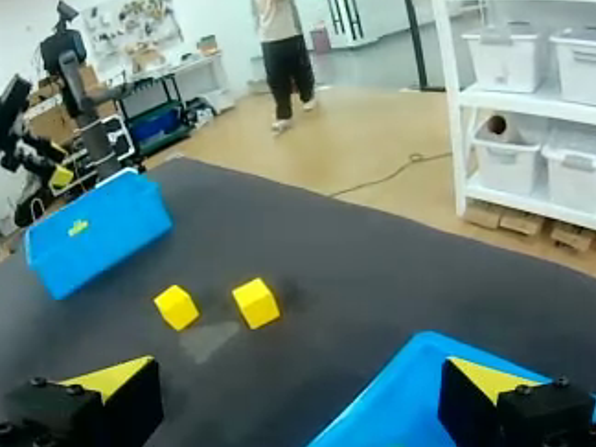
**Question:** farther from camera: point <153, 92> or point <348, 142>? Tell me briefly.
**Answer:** Between point <348, 142> and point <153, 92>, the one that lies farther from the camera is point <153, 92>.

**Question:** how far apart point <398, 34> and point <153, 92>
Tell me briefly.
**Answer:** The Euclidean distance from point <398, 34> to point <153, 92> measures 2.49 m.

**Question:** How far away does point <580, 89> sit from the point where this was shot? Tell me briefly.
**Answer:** Looking through the camera, point <580, 89> is about 0.97 m away.

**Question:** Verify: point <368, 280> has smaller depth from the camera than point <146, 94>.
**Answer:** Yes.

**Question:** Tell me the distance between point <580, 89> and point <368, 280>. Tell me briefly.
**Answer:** Point <368, 280> lies at a distance from point <580, 89> of about 1.15 m.

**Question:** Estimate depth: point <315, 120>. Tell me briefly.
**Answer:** Relative to the camera, point <315, 120> sits at a depth of 3.22 m.

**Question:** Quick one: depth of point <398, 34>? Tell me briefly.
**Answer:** The distance from the camera to point <398, 34> is 3.15 m.

